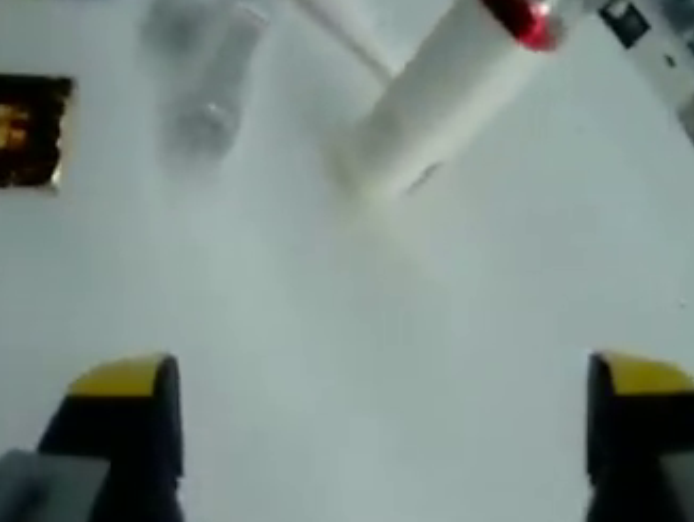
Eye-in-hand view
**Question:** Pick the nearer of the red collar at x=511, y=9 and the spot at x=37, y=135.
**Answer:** the red collar at x=511, y=9

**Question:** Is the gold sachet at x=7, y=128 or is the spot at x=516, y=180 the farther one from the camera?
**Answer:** the spot at x=516, y=180

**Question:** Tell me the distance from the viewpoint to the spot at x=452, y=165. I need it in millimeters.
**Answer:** 279 millimeters

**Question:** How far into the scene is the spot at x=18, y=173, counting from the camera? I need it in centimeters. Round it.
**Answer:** 15 centimeters

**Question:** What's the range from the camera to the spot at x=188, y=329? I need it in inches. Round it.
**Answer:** 7 inches

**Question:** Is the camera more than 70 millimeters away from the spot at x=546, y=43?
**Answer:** yes

